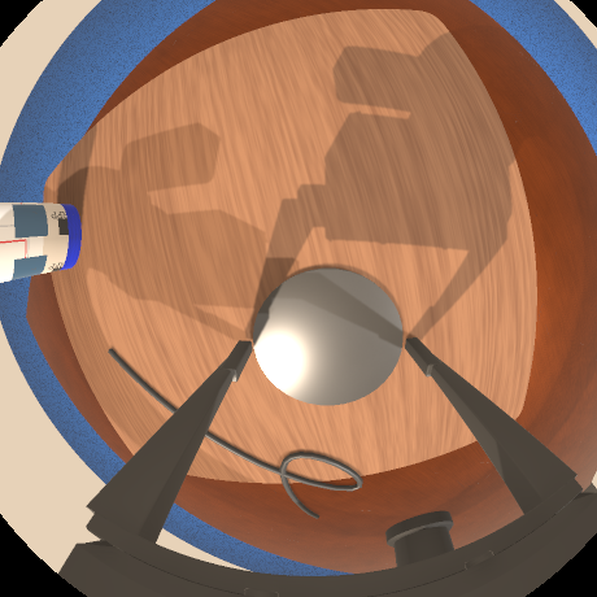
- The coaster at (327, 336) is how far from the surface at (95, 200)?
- Roughly 20.9 cm in a straight line.
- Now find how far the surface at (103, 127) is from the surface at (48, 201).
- Roughly 11.8 cm.
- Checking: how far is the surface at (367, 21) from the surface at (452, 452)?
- Roughly 34.8 cm in a straight line.
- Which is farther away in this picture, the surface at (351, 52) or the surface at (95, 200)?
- I think the surface at (95, 200).
